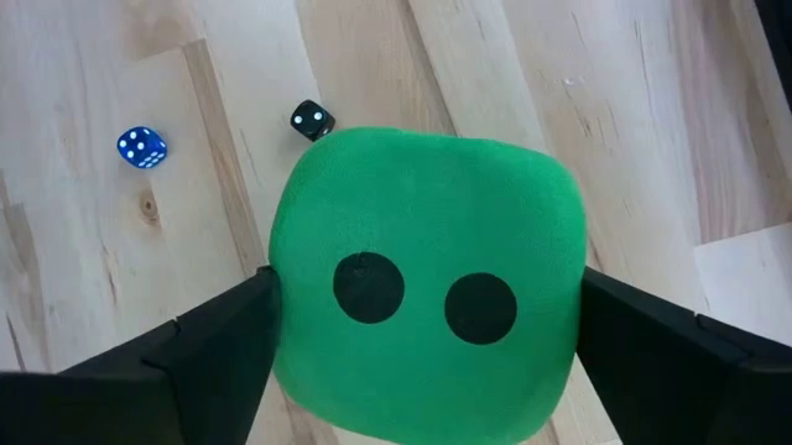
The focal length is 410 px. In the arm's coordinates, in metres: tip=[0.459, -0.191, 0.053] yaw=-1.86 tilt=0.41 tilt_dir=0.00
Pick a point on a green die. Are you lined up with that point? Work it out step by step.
Green die: pixel (427, 278)
Spot straight below the gripper: (433, 290)
Gap right in the image ≈ 0.000 m
Gap up in the image ≈ 0.005 m
Image right, in the arm's axes = (cos(yaw), sin(yaw)) = (cos(-1.86), sin(-1.86)) = (-0.285, -0.958)
Image up, in the arm's axes = (-sin(yaw), cos(yaw)) = (0.958, -0.285)
Move = gap right × image right + gap up × image up = 0.000 × (-0.285, -0.958) + 0.005 × (0.958, -0.285) = (0.005, -0.001) m
Target = tip + move = (0.459, -0.191) + (0.005, -0.001) = (0.464, -0.192) m
Distance to move = √(0.005² + (-0.001)²) = 0.005 m
Lined up (within 0.02 m)? 0.005 < 0.02, so yes
